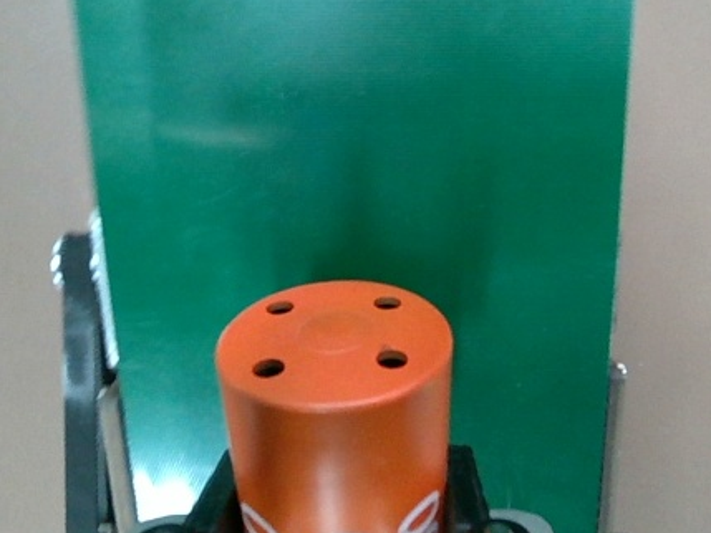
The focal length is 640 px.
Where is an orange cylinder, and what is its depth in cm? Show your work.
Position in the image: (335, 368)
Opposite edges: (231, 455), (446, 455)
Apparent size = 446 - 231 = 215 px
Real size: about 4.1 cm
Distance = focal length * real size / apparent size = 640 * 4.1 / 215 = 12.2 cm
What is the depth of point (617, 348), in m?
0.273
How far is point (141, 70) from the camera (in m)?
0.167
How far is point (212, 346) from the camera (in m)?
0.189
